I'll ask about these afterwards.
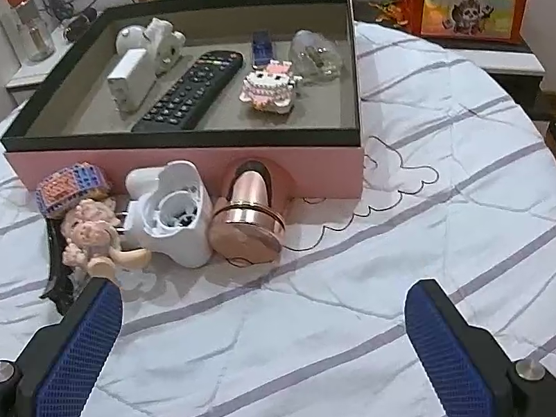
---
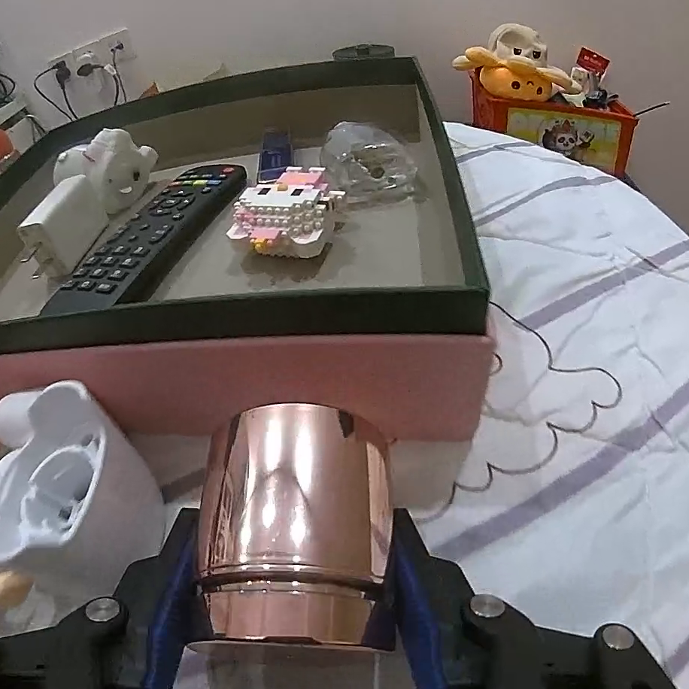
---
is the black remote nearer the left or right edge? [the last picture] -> Left.
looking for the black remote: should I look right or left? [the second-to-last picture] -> Left.
